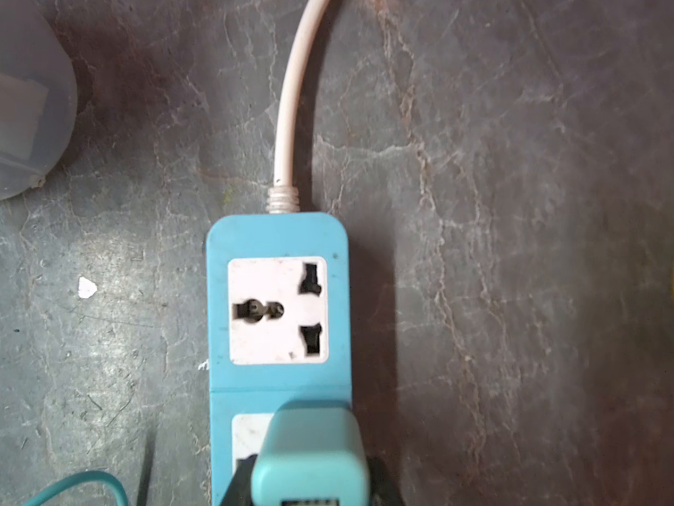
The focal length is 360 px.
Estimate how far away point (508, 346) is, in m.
0.151
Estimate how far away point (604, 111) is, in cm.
15.1
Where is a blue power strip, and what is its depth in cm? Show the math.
Pixel: (249, 389)
Edge pixels: (210, 363), (350, 361)
Apparent size = √((350 - 210)² + (363 - 361)²) = 140 px
Actual size ≈ 4.8 cm
Depth = focal length · actual size / apparent size = 360 · 4.8 / 140 = 12.3 cm
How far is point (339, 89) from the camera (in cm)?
15.3
